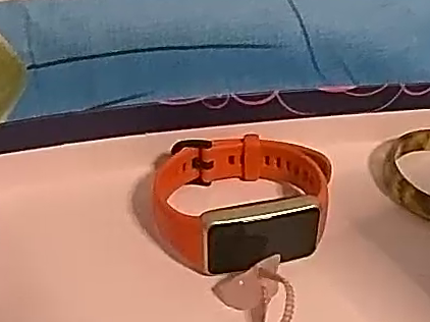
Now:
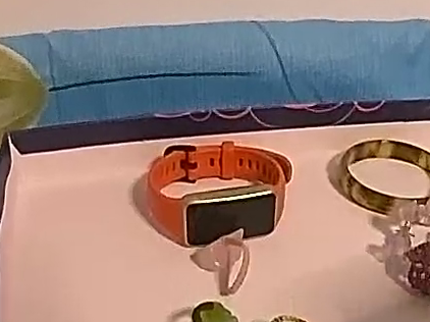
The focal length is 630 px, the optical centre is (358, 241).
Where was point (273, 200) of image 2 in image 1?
[315, 214]
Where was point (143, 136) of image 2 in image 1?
[144, 127]
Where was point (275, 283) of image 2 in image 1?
out of view
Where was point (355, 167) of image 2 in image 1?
[403, 164]
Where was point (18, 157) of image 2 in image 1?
out of view
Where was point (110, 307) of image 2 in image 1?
out of view
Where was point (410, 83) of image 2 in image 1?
out of view
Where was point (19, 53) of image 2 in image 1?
out of view
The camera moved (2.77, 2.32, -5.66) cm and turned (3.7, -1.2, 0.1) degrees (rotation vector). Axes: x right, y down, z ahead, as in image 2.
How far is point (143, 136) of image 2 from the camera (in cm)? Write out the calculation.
Same point in image 1: (144, 127)
Lens distortion: too large to triangulate
Estimated depth ~ 30.4 cm
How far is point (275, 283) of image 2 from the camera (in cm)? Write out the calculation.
Same point in image 1: out of view, so can't triangulate
Estimated depth ~ 26.4 cm
